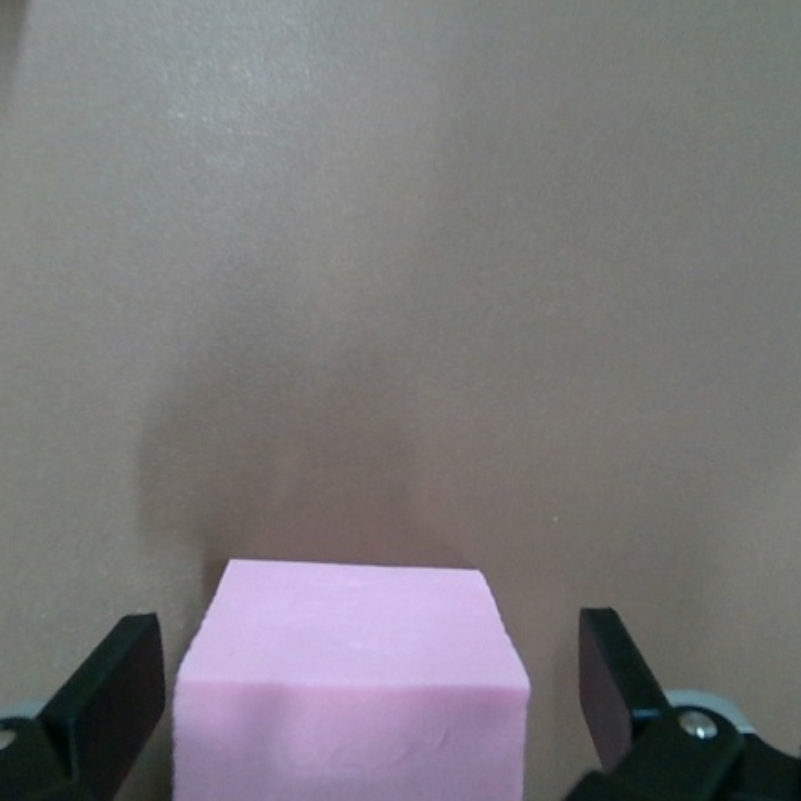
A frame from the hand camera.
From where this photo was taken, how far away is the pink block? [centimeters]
Approximately 11.4 cm
